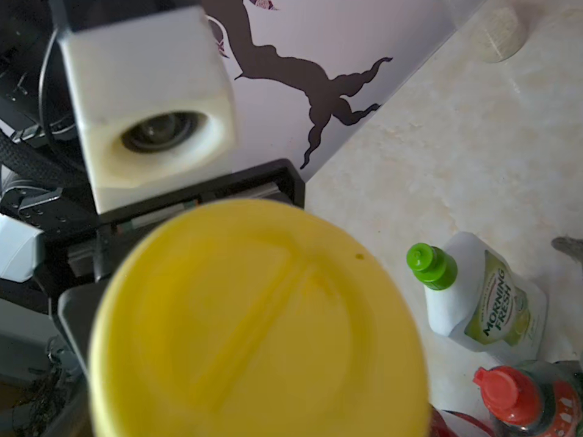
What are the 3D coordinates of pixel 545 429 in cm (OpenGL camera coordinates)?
(15.1, -11.8, -28.9)

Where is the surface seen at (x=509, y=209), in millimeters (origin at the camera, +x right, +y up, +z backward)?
(250, 14, -527)

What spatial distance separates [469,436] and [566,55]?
439 millimetres

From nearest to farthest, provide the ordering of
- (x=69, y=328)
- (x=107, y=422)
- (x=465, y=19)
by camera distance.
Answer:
(x=107, y=422), (x=69, y=328), (x=465, y=19)

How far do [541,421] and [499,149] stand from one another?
35.6 cm

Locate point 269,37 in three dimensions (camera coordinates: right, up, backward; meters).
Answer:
(-0.040, 0.278, -0.651)

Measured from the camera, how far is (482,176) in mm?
565

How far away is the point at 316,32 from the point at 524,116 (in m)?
0.321

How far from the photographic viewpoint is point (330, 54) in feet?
2.308

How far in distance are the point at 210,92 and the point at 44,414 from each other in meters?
2.466

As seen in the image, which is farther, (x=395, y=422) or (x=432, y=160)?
(x=432, y=160)

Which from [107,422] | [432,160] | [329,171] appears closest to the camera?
[107,422]

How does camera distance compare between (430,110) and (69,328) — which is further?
(430,110)

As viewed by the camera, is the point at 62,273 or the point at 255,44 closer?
the point at 62,273

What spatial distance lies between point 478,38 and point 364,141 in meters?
0.222

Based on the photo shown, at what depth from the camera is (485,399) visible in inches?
11.21

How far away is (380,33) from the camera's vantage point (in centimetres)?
70.6

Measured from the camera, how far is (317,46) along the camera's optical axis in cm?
68.5

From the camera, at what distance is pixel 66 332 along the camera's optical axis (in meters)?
0.135

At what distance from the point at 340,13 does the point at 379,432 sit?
0.687 meters

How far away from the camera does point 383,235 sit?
63.3 centimetres

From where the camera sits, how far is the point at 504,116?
573mm

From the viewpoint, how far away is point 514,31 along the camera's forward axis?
575 mm
